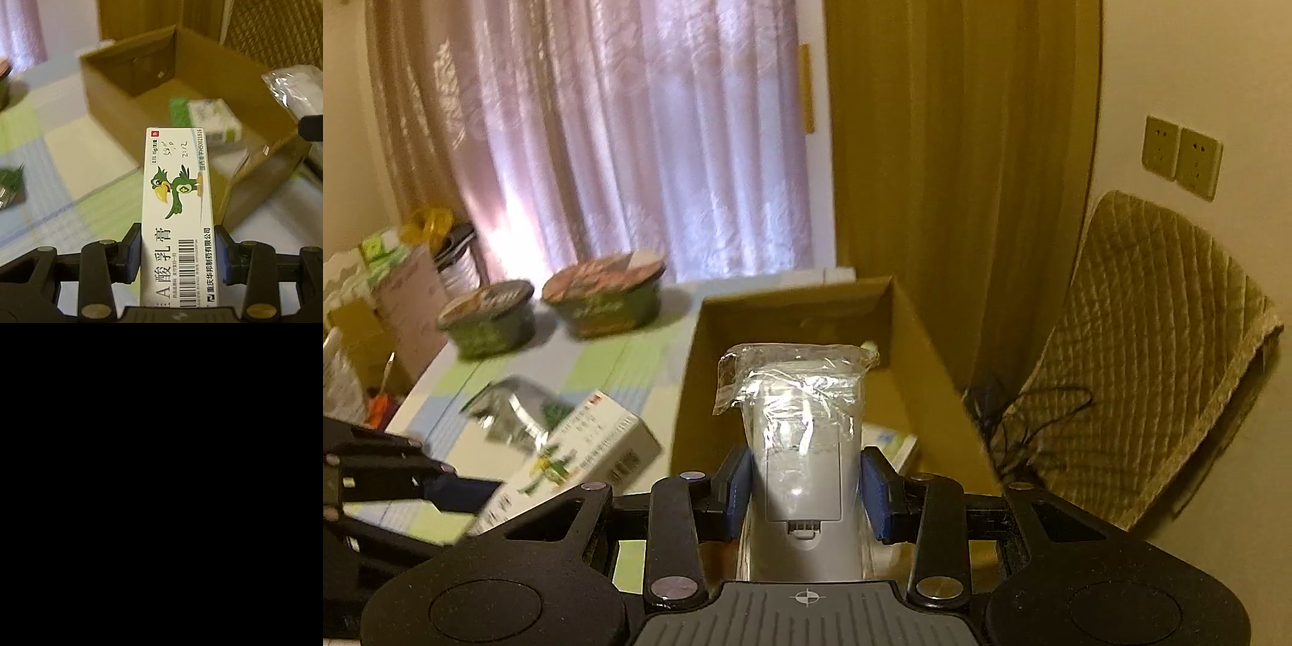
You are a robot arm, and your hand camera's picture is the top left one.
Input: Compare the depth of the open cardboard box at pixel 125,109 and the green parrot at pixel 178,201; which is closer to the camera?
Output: the green parrot
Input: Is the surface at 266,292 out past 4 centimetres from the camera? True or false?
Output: true
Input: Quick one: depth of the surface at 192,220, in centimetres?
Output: About 14.2 centimetres from the camera.
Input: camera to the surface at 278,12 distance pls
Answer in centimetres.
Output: Depth: 70.6 centimetres.
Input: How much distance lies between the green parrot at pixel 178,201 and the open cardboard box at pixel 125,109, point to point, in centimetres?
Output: My estimate is 24.0 centimetres.
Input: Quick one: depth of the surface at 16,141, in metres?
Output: Around 0.481 metres.
